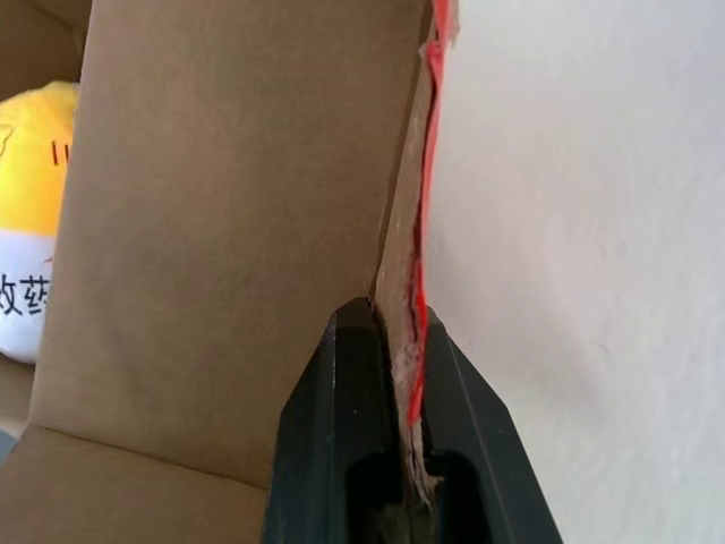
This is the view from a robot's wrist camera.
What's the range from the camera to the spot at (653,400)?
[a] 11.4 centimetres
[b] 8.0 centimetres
[a] 11.4 centimetres
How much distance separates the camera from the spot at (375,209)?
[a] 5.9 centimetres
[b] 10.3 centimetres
[b] 10.3 centimetres
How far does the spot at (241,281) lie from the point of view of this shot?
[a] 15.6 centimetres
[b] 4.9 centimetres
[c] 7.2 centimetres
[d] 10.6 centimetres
[d] 10.6 centimetres
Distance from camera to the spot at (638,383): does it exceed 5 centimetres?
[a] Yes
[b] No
[a] Yes
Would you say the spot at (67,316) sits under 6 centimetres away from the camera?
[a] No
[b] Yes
[a] No
